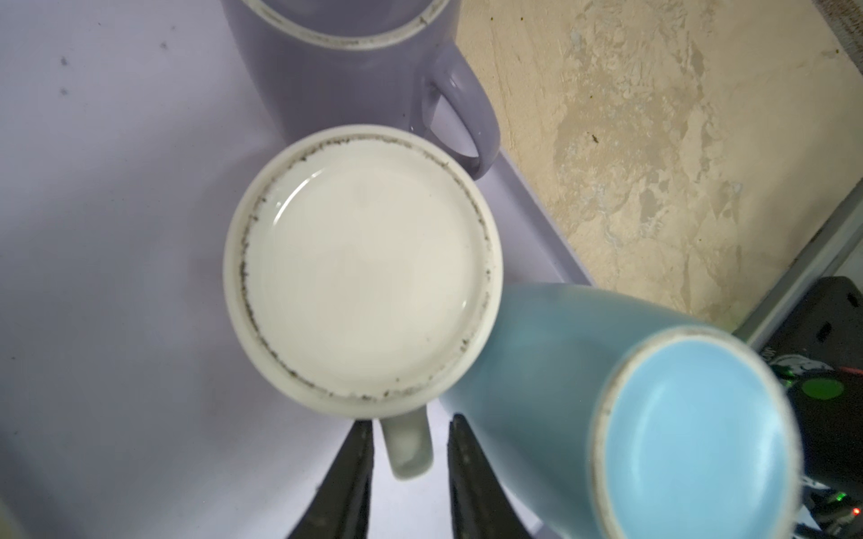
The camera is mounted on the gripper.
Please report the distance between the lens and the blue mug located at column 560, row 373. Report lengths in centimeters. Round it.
8 centimeters
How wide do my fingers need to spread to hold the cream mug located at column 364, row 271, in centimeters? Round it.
8 centimeters
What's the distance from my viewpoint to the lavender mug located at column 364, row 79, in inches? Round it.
4 inches
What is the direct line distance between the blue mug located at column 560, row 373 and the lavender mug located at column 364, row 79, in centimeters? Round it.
10 centimeters
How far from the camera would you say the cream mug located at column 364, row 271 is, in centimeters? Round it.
8 centimeters
